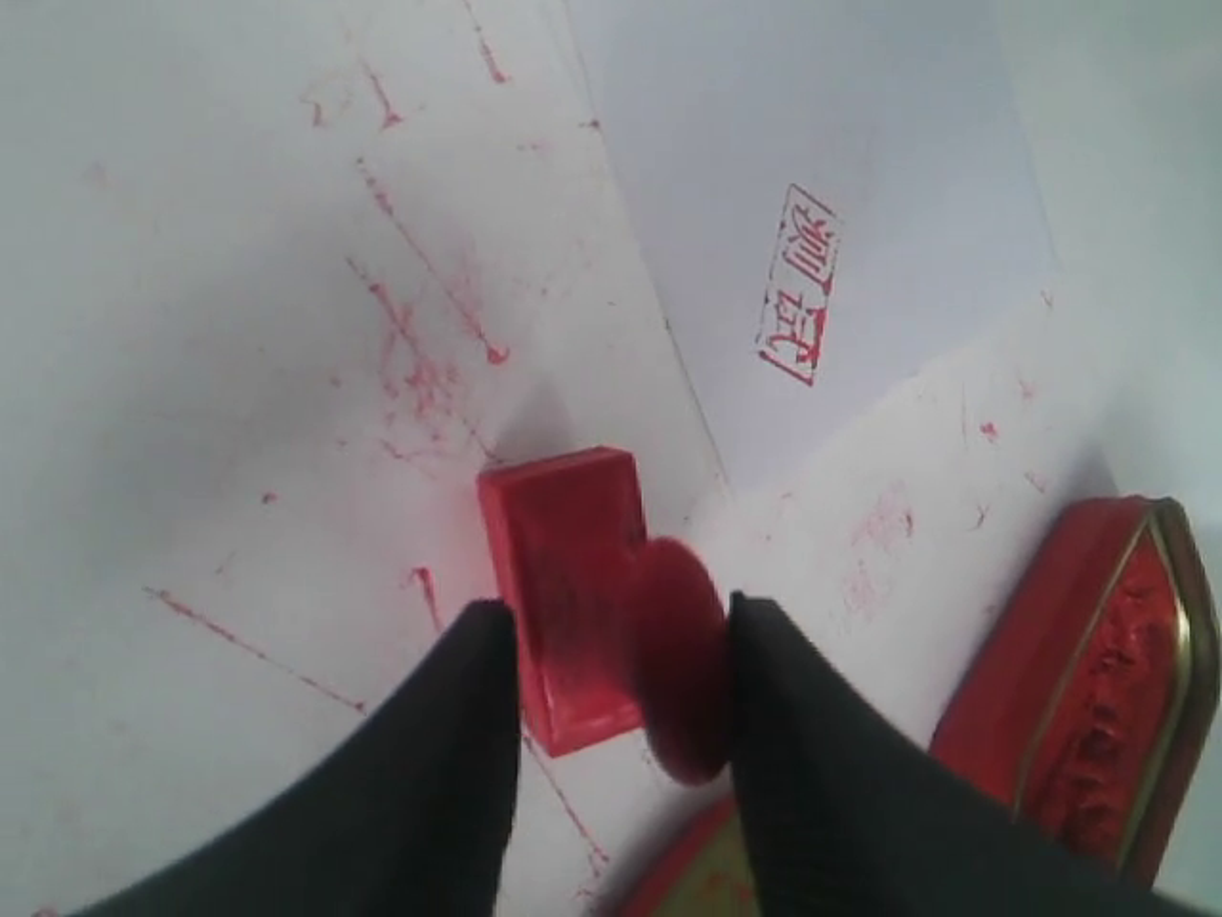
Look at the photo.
what length is the red stamp
Answer:
~39 millimetres.
